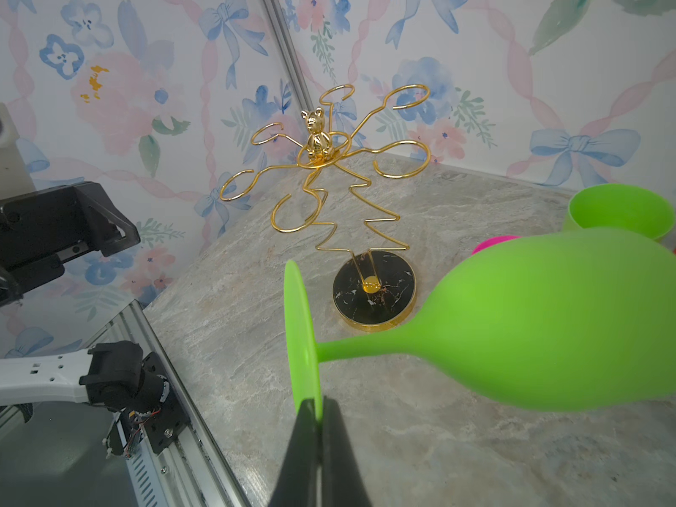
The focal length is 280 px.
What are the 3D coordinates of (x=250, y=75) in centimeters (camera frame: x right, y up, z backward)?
(-24.2, 45.4, -75.9)

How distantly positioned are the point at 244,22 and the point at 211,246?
0.549m

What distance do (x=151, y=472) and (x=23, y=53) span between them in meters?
0.697

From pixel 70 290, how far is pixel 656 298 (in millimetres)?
896

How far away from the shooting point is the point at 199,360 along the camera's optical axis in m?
0.558

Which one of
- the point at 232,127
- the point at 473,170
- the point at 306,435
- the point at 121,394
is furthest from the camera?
the point at 232,127

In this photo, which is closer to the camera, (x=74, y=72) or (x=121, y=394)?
(x=121, y=394)

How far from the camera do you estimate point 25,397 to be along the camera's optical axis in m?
0.388

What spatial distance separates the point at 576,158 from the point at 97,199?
28.06 inches

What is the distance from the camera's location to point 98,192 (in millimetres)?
241

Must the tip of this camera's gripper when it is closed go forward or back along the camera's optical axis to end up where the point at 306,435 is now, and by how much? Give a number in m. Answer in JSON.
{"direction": "back", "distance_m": 0.020}

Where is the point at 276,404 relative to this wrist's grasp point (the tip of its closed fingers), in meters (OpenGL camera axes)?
(-0.097, -0.184, -0.372)

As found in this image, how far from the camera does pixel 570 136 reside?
0.525m

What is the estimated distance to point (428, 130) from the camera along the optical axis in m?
0.696

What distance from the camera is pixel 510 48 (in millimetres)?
495

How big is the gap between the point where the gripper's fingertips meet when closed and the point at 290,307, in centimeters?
4.0

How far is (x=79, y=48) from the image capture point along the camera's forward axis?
1.611ft

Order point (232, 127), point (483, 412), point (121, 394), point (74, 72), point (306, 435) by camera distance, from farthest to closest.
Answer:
1. point (232, 127)
2. point (74, 72)
3. point (121, 394)
4. point (483, 412)
5. point (306, 435)

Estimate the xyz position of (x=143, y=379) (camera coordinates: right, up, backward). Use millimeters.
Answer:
(-347, -210, -482)

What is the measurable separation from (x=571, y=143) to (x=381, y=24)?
42.3 cm

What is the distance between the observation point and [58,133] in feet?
1.667

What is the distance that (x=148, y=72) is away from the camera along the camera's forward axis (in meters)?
0.585

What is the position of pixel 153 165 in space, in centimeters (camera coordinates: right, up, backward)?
(-44.4, 19.7, -65.0)

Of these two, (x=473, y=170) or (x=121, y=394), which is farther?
(x=473, y=170)

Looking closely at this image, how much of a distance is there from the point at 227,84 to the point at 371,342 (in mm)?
810

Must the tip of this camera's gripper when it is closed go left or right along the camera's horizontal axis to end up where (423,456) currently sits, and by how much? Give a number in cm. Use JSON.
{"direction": "right", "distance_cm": 11.7}
